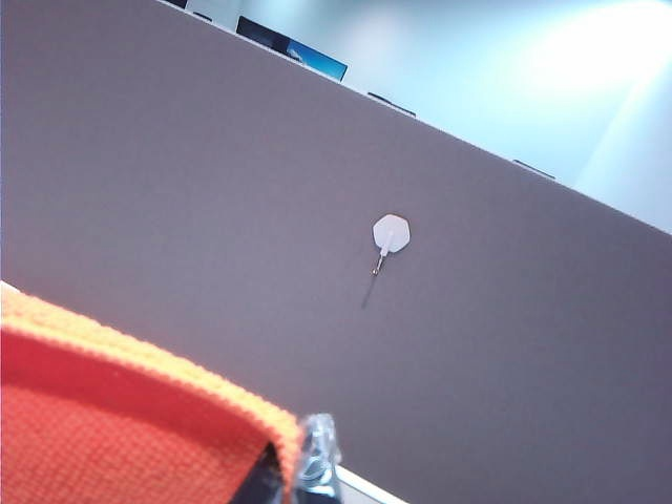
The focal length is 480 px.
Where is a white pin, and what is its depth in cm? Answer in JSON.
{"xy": [391, 230], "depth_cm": 39.5}
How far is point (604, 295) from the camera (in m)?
0.37
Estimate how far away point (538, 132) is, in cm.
371.0
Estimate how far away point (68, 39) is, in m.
0.42
